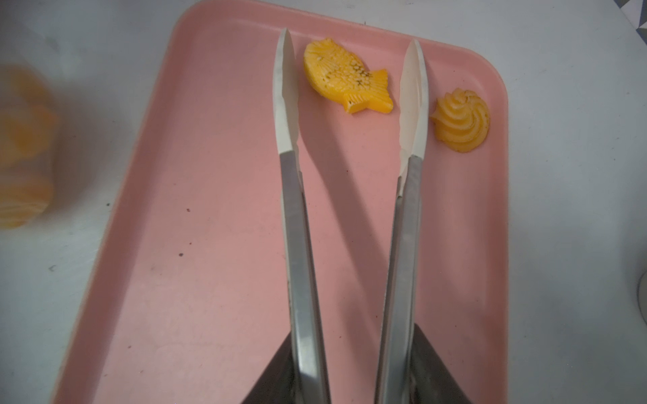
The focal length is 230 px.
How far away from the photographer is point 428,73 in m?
0.17

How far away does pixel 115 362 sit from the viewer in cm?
11.6

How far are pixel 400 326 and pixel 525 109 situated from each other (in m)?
0.20

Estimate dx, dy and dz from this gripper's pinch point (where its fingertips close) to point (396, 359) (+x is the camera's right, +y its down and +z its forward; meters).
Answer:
(0.017, -0.008, -0.025)

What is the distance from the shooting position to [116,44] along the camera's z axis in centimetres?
15.4

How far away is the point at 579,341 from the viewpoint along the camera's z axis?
144 mm

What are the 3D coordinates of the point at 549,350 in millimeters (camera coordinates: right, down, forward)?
(130, 81, 141)

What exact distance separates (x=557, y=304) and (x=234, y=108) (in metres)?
0.24

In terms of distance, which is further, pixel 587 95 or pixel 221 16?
pixel 587 95

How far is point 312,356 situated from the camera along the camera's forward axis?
0.220 ft

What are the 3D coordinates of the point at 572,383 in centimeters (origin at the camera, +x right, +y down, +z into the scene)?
(14.2, 9.9, 13.8)

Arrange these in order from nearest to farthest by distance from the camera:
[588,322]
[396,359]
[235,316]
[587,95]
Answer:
1. [396,359]
2. [235,316]
3. [588,322]
4. [587,95]

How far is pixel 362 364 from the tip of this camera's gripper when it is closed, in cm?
4.3

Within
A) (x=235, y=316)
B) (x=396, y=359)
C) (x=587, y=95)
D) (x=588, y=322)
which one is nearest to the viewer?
(x=396, y=359)

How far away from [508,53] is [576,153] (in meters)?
0.09

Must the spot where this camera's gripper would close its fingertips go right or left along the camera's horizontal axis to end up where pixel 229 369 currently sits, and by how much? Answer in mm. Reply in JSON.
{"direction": "left", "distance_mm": 59}

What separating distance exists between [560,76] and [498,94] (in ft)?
0.25

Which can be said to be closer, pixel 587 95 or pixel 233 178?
pixel 233 178

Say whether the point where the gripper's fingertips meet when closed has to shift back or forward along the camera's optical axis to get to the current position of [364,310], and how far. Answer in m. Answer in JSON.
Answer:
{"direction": "forward", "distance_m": 0.036}

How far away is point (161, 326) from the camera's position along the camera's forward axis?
12.1cm

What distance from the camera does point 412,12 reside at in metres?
0.19

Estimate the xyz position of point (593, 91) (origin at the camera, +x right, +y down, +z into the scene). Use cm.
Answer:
(21.7, -9.7, 19.4)

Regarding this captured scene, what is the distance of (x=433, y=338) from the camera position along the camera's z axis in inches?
5.19

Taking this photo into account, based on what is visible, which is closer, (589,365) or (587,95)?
(589,365)

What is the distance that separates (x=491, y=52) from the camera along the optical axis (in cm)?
18.9

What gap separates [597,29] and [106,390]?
1.458ft
